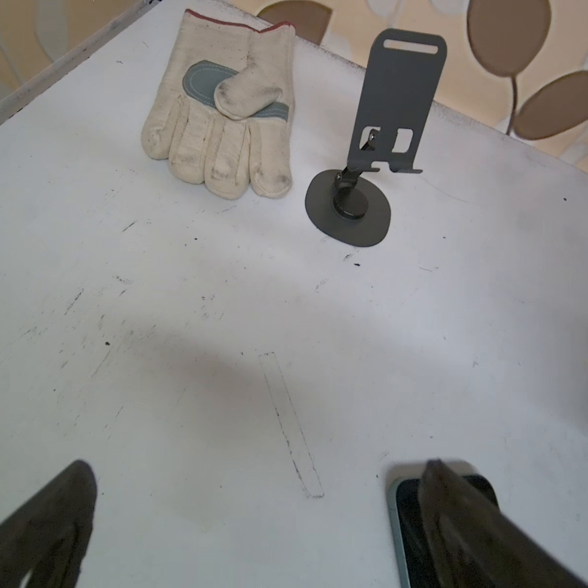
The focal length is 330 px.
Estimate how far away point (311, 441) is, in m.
0.213
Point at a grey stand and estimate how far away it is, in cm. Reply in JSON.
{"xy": [396, 102], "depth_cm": 23.6}
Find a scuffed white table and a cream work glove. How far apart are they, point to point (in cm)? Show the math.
Scuffed white table: at (45, 305), depth ~ 22.2 cm
Cream work glove: at (223, 116), depth ~ 31.1 cm
Gap in the image plane ~ 19.8 cm
Depth gap = 31.1 - 22.2 = 8.9 cm
Total distance = sqrt(gap in the image plane**2 + depth gap**2) = sqrt(19.8**2 + 8.9**2) = 21.7 cm
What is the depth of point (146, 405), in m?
0.206
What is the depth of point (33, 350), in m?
0.209
